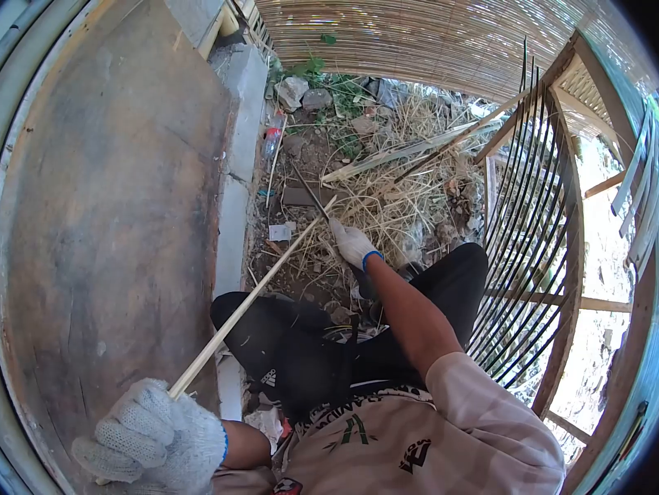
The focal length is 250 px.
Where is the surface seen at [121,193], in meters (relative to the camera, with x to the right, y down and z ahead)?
(-0.376, -0.099, 0.338)

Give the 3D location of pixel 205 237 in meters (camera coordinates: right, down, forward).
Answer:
(-0.343, -0.027, 0.643)

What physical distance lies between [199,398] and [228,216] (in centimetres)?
56.4

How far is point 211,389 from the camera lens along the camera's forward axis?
2.015ft

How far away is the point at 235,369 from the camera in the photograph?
0.815 metres

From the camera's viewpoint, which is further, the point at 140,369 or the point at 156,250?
the point at 156,250

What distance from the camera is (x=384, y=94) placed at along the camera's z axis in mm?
995

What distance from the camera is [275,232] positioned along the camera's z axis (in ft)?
3.172

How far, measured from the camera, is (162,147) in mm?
431

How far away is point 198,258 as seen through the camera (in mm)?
616

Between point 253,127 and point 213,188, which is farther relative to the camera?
point 253,127

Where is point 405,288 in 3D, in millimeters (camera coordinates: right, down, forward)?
(126, 68, 403)

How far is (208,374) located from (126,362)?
331mm

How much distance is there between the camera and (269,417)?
0.841 meters

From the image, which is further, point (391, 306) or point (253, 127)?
point (253, 127)

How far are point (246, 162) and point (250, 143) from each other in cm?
8.8

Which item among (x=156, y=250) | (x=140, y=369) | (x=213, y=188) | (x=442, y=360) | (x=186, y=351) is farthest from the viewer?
(x=213, y=188)

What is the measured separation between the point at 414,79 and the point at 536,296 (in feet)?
3.472

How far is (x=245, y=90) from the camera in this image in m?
0.754

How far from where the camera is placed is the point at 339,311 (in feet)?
2.976

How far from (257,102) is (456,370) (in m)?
1.069

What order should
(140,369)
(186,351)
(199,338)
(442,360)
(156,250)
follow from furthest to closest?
(199,338), (186,351), (156,250), (140,369), (442,360)

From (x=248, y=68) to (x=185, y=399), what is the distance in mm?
1019
